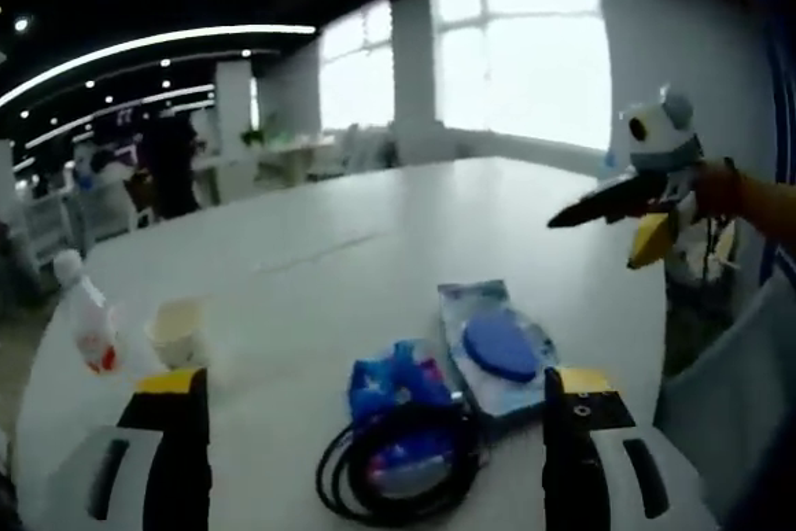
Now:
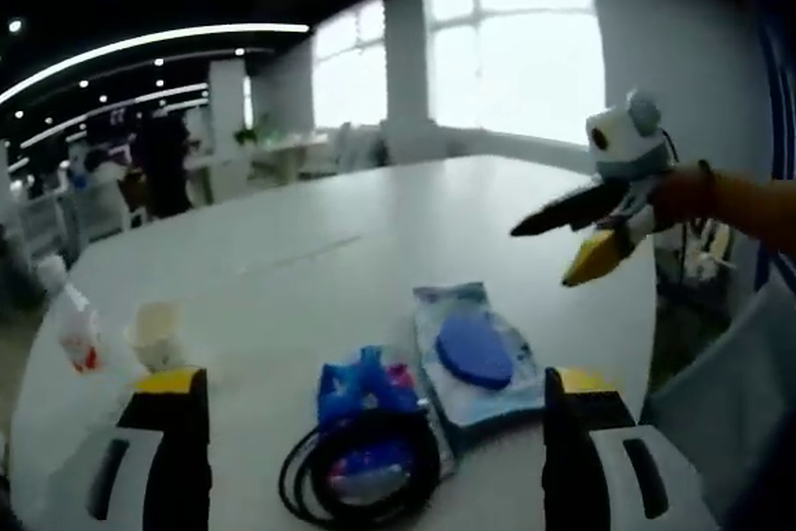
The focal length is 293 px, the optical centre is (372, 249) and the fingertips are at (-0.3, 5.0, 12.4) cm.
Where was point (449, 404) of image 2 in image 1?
[480, 396]
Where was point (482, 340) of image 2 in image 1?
[506, 336]
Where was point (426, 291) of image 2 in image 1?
[450, 288]
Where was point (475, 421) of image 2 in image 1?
[507, 412]
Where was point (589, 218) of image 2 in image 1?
[622, 212]
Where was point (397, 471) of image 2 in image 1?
[438, 462]
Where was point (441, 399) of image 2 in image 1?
[473, 392]
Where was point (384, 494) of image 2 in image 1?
[426, 486]
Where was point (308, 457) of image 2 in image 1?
[344, 453]
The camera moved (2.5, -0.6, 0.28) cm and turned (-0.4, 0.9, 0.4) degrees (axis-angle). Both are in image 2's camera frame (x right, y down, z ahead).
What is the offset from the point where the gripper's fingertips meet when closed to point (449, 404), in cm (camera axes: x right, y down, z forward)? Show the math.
In image 1: (480, 396)
Lens distortion: too large to triangulate
Depth ≈ 21.2 cm
Right of the camera ≈ 6.4 cm
Down from the camera ≈ 12.8 cm
Offset = (right, down, depth) - fingertips = (6.4, 12.8, 21.2) - (-0.3, 5.0, 12.4) = (6.7, 7.8, 8.8) cm
Between the fingers? no
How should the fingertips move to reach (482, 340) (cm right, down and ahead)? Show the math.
In image 1: (506, 336)
Lens distortion: too large to triangulate
Depth ≈ 28.8 cm
Right of the camera ≈ 11.8 cm
Down from the camera ≈ 9.8 cm
Offset = (right, down, depth) - fingertips = (11.8, 9.8, 28.8) - (-0.3, 5.0, 12.4) = (12.1, 4.8, 16.4) cm
Between the fingers? no
